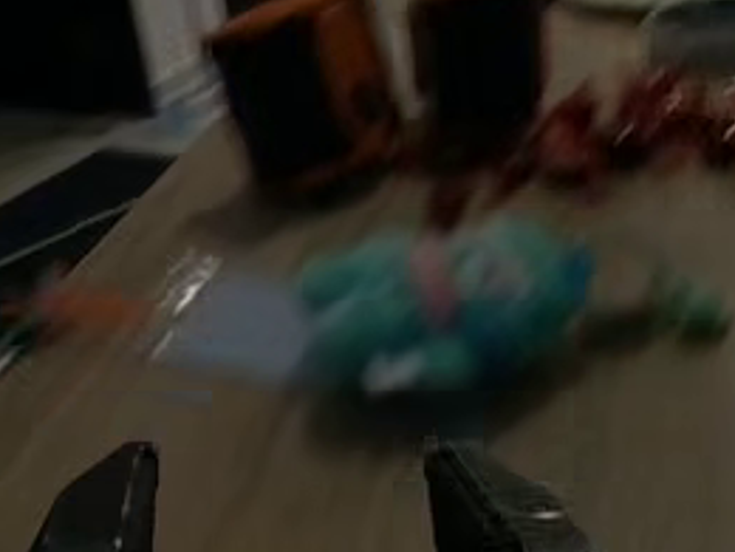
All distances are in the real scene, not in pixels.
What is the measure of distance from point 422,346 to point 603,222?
147mm

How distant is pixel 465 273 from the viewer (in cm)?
39.6

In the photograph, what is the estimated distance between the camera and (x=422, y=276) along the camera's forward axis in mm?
398

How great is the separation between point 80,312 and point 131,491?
0.399 meters

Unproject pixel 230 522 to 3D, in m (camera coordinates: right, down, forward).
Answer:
(-0.042, 0.077, 0.350)

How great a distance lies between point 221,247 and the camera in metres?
0.520

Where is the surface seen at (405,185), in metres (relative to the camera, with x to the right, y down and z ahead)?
(0.018, -0.042, 0.557)

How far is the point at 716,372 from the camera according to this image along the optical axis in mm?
389

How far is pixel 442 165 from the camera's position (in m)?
0.569

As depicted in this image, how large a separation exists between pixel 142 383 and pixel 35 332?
74 mm

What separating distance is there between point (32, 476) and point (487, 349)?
0.161 metres

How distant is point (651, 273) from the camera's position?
45.4cm

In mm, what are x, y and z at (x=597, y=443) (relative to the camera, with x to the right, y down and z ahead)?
(71, 52, 361)

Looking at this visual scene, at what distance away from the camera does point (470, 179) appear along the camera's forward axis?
1.811ft

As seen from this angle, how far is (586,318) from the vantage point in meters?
0.428

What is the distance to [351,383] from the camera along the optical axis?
0.397 meters

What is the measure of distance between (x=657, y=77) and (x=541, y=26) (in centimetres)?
7.4
